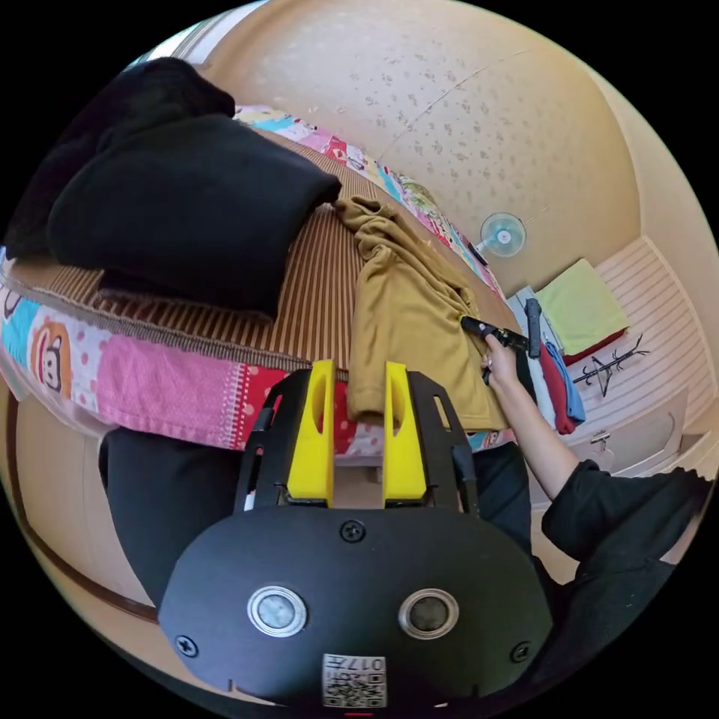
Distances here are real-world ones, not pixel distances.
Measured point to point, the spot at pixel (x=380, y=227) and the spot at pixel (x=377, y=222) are 1.3 cm apart.
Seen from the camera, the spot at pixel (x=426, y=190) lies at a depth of 119.3 cm.
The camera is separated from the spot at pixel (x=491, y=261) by 184.6 cm.
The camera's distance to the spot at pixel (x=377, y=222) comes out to 34.3 cm.
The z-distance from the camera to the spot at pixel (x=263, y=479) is 6.2 cm.
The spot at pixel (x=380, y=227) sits 34.3 cm from the camera.
